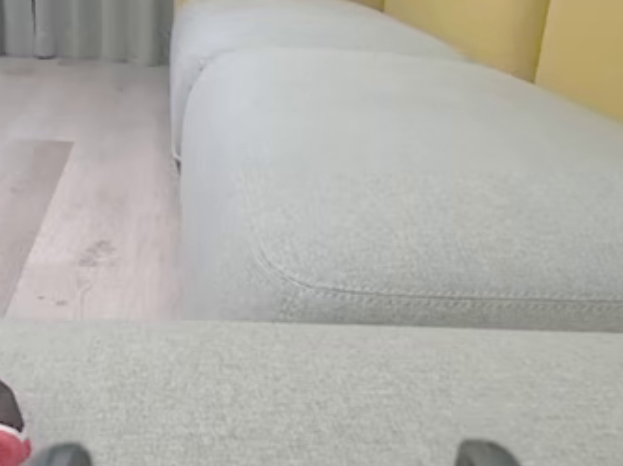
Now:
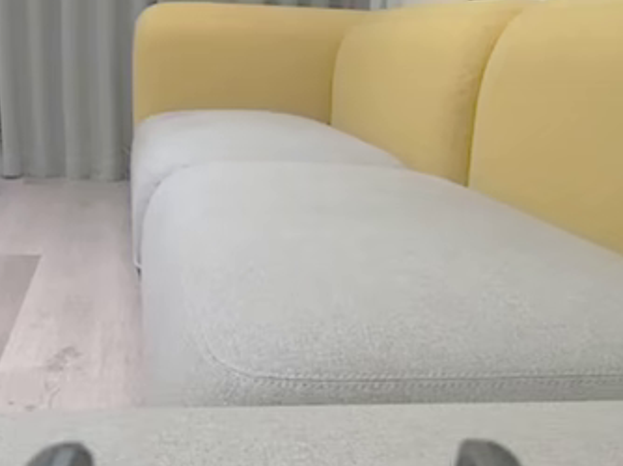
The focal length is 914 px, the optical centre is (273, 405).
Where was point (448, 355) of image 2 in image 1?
[531, 272]
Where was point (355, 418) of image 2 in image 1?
[444, 346]
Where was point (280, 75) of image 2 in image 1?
out of view
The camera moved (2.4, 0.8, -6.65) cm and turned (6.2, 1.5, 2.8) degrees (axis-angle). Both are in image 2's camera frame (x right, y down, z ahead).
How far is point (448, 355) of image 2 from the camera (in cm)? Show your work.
In image 1: (531, 272)
Lens distortion: small
Corrected for the turn = (531, 272) rotated by (-6.2, -1.5, -2.8) degrees = (499, 361)
Disparity in x = 499 − 448 = 51 px
Pixels from centre = 499 − 273 = 226 px
Depth = (focal length × move right − pixels from centre × move ahead) / disparity = (914 × 2.4 − 226 × (-6.65)) / 51 = (2193.6 − (-1502.9)) / 51 = 3696.5 / 51 = 72.5 cm
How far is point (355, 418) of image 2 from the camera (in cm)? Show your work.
In image 1: (444, 346)
Lens distortion: small
Corrected for the turn = (444, 346) rotated by (-6.2, -1.5, -2.8) degrees = (418, 437)
Disparity in x = 418 − 355 = 63 px
Pixels from centre = 418 − 273 = 145 px
Depth = (focal length × move right − pixels from centre × move ahead) / disparity = (914 × 2.4 − 145 × (-6.65)) / 63 = (2193.6 − (-964.25)) / 63 = 3157.85 / 63 = 50.1 cm
